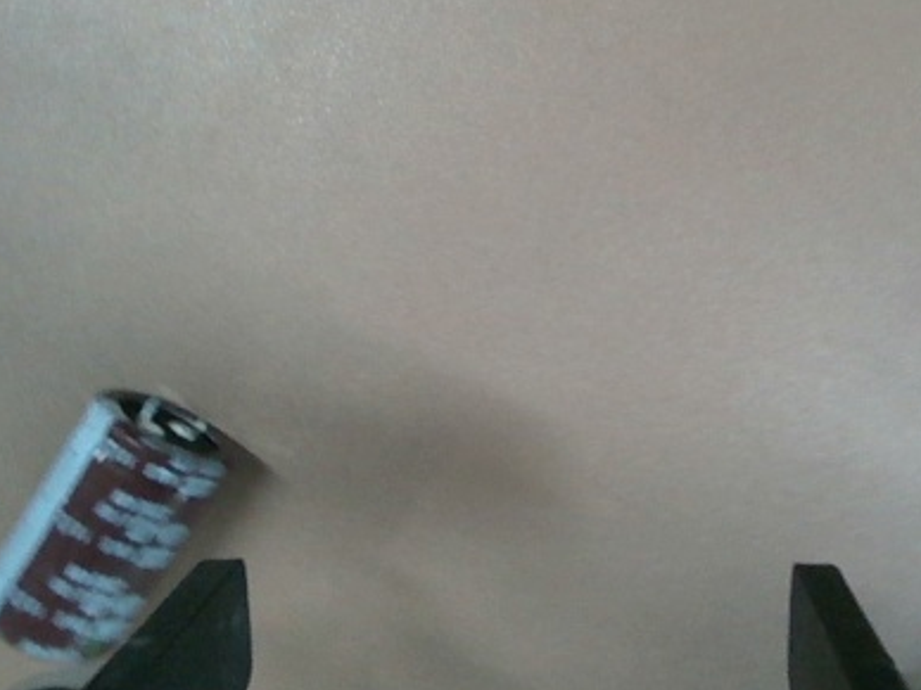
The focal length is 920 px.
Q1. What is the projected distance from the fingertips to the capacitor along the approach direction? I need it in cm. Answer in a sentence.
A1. The approach-axis offset between the TCP and the capacitor is 0.9 centimeters.

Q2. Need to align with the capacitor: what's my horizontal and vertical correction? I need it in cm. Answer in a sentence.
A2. In the plane normal to the approach direction, the tool must move to align with the capacitor by 7.9 centimeters to the left and 1.2 centimeters up.

